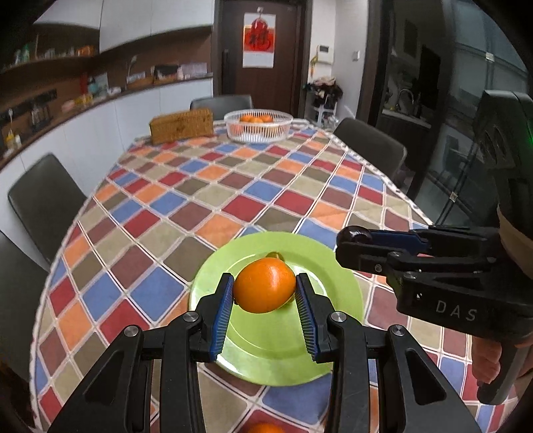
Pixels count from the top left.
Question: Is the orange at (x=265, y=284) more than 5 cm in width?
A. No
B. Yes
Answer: A.

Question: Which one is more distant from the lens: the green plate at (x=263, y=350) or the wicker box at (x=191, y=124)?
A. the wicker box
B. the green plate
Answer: A.

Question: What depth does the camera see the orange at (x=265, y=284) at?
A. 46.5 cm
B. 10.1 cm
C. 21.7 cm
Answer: B.

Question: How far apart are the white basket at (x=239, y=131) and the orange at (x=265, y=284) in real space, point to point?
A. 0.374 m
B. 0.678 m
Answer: B.

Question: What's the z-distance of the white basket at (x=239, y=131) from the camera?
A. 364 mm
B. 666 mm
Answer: B.

